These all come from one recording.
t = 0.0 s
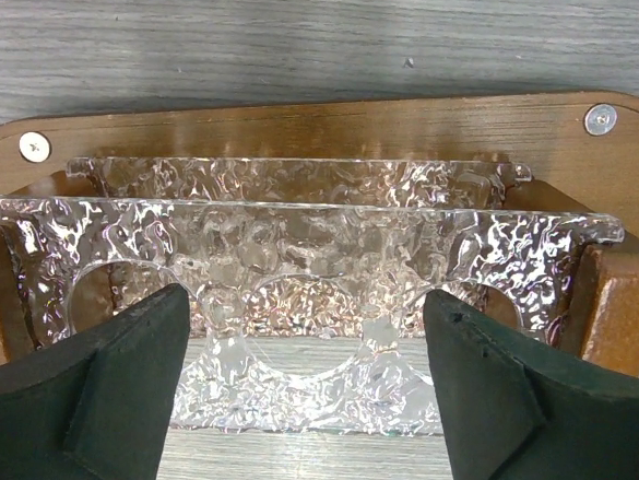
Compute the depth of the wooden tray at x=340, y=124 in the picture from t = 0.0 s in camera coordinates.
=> 17.9 centimeters.
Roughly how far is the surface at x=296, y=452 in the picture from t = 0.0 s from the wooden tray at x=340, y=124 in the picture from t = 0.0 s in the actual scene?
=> 19.8 centimeters.
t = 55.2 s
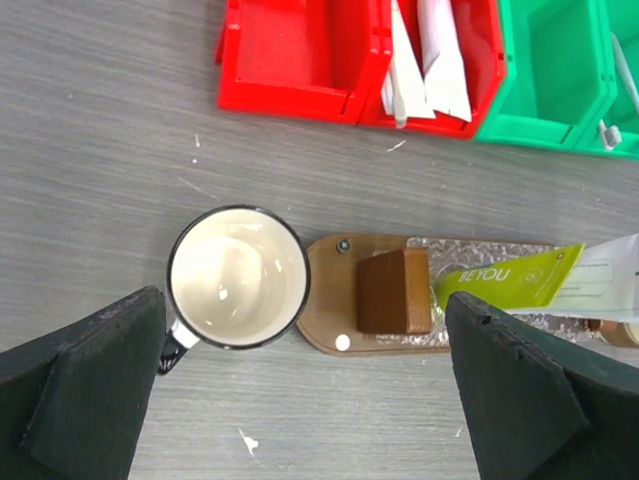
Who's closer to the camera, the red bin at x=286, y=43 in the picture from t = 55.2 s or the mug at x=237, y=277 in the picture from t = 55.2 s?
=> The mug.
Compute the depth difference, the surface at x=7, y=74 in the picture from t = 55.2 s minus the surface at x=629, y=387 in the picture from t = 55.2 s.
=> 27.8 centimeters.
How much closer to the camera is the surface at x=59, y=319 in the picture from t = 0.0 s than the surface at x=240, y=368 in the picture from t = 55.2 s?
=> 24.0 centimeters.
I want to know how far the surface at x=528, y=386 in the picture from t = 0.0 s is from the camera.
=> 7.9 centimeters.
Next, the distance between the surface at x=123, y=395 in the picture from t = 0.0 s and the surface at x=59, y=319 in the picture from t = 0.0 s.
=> 4.9 centimeters.
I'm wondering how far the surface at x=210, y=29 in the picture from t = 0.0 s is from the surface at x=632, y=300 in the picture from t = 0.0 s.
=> 17.5 centimeters.
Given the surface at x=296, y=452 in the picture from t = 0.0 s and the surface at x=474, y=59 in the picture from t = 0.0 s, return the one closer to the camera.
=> The surface at x=474, y=59 in the picture from t = 0.0 s.
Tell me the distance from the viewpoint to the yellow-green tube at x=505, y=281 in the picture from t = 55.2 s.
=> 28.6 centimeters.
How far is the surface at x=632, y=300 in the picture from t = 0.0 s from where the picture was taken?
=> 11.8 centimeters.
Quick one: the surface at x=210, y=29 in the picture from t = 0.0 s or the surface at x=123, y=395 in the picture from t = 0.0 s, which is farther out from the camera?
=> The surface at x=210, y=29 in the picture from t = 0.0 s.
